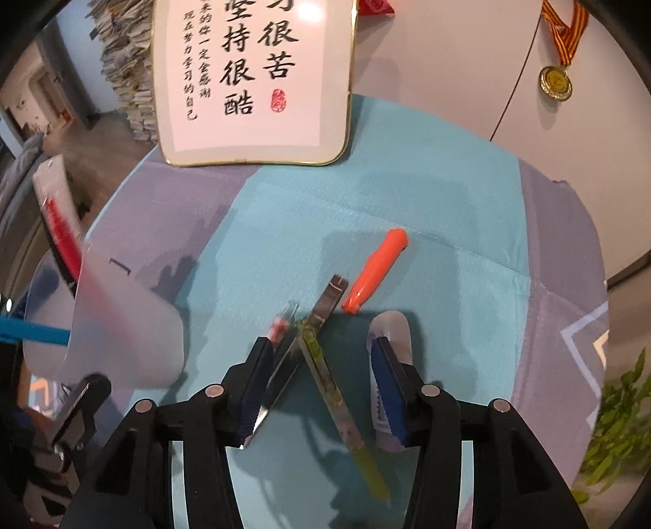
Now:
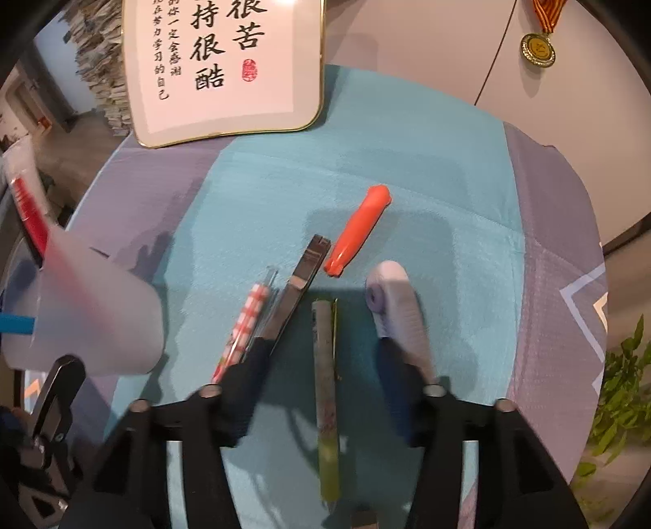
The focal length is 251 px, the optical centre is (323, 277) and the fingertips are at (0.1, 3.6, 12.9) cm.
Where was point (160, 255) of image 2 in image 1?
[183, 277]
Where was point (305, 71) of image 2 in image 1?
[333, 107]
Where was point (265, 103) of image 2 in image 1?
[293, 135]
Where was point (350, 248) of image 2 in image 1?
[367, 288]
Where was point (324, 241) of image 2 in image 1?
[342, 282]
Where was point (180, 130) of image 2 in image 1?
[206, 152]
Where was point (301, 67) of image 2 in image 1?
[329, 102]
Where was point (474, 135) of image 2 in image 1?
[490, 174]
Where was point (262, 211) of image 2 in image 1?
[285, 245]
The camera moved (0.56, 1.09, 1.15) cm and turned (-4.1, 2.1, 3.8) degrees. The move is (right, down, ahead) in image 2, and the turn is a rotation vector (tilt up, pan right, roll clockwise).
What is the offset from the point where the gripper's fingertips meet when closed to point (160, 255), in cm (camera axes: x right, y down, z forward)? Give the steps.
In image 1: (183, 277)
Lens distortion: too large to triangulate
Depth by eye ≈ 14.9 cm
Right of the camera ≈ -11.5 cm
Down from the camera ≈ -1.6 cm
From the fingertips = (right, down, depth) - fingertips = (-11.5, -1.6, 14.9) - (0.1, 3.6, 12.9) = (-11.6, -5.2, 2.0) cm
Would the fingertips close on that exact spot? no
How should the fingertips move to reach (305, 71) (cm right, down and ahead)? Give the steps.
In image 1: (333, 107)
Lens distortion: too large to triangulate
Depth by eye ≈ 13.9 cm
Right of the camera ≈ -1.3 cm
Down from the camera ≈ -15.3 cm
From the fingertips = (right, down, depth) - fingertips = (-1.3, -15.3, 13.9) - (0.1, 3.6, 12.9) = (-1.4, -18.9, 1.0) cm
Would the fingertips close on that exact spot? no
